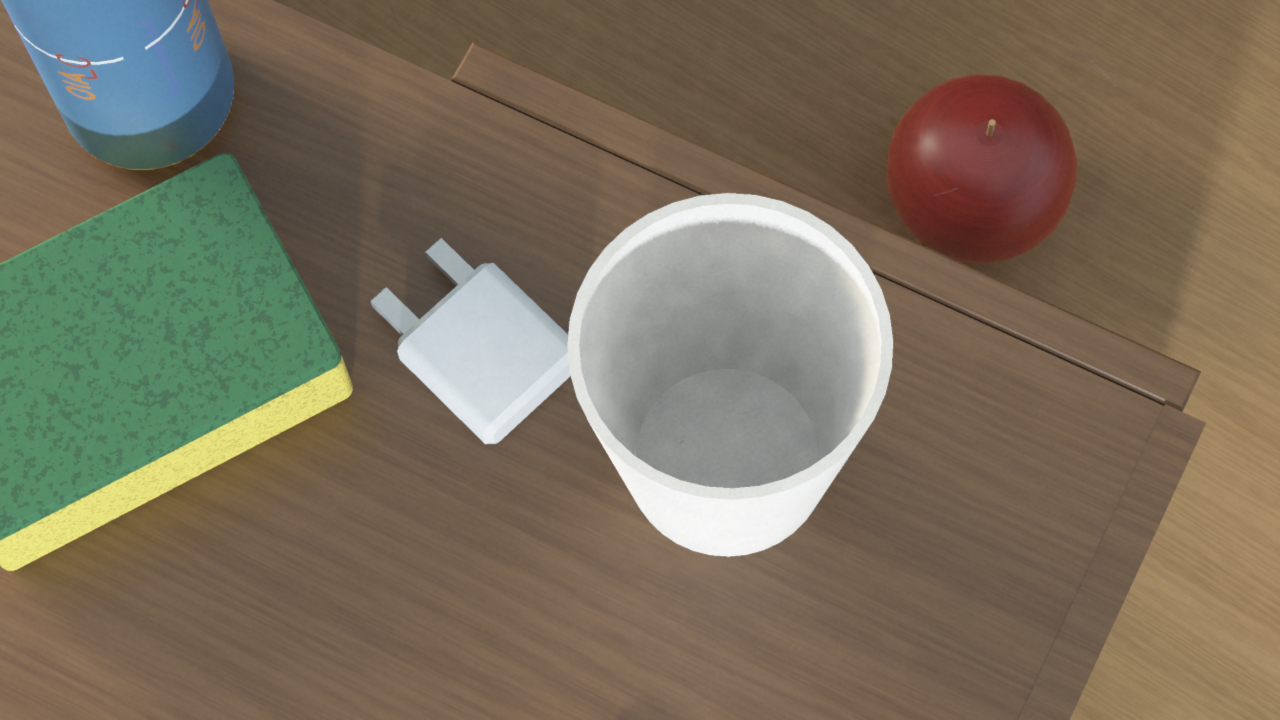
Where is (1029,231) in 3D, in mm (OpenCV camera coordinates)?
(148, -49, 1067)

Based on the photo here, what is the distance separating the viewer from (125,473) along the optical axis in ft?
2.578

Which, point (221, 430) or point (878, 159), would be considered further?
point (878, 159)

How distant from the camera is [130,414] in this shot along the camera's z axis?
2.586ft

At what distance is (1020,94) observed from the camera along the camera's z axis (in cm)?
106.8

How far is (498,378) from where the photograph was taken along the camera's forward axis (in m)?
0.810

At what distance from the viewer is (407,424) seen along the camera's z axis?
82.1 cm

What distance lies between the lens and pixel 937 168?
1.058 meters

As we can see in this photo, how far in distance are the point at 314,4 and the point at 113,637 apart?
41.9 centimetres

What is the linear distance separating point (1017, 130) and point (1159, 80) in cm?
10.7

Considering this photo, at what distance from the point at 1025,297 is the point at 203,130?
0.249 meters

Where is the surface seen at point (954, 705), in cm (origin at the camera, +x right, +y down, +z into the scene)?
(8.8, 9.7, 79.0)

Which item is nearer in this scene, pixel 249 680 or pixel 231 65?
pixel 249 680

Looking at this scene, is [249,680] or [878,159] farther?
[878,159]

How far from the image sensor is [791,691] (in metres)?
0.793

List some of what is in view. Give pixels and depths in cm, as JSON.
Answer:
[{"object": "charger", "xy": [480, 346], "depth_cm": 81.3}]

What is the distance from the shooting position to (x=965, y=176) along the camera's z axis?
1.054m

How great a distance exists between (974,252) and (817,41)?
12.7 centimetres
